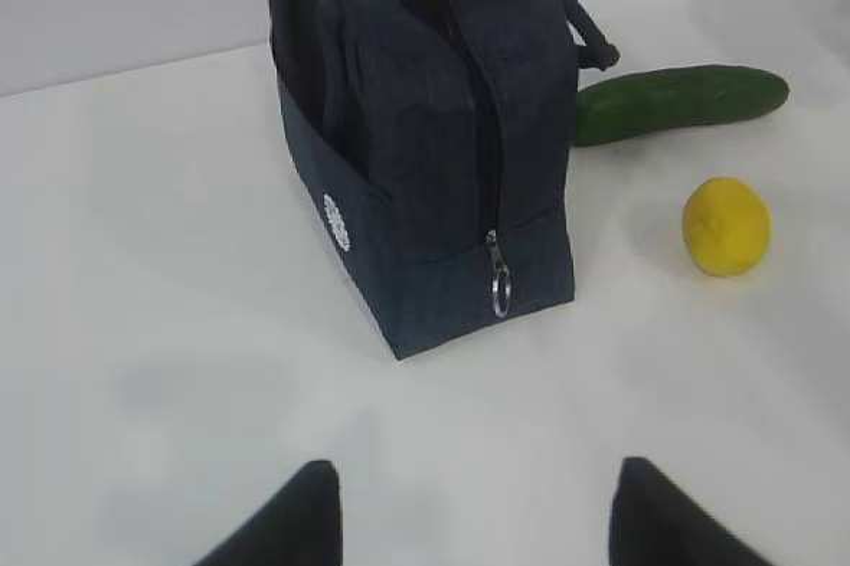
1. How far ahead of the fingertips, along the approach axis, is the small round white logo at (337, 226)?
Estimated 28.2 centimeters.
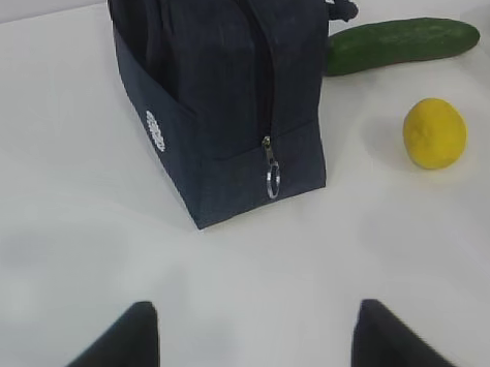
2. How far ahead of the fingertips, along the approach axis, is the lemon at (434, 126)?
Estimated 32.3 centimeters.
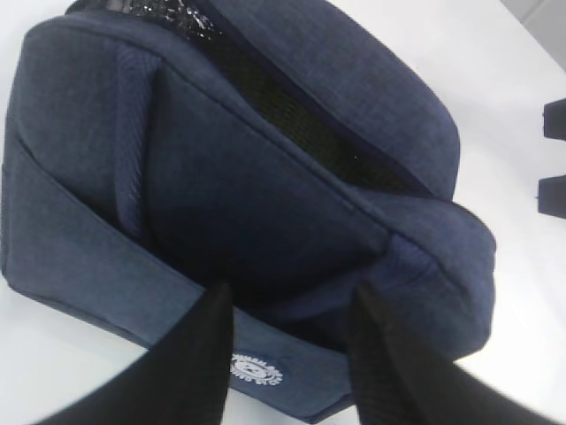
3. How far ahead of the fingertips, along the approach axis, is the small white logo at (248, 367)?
Estimated 6.9 centimeters.
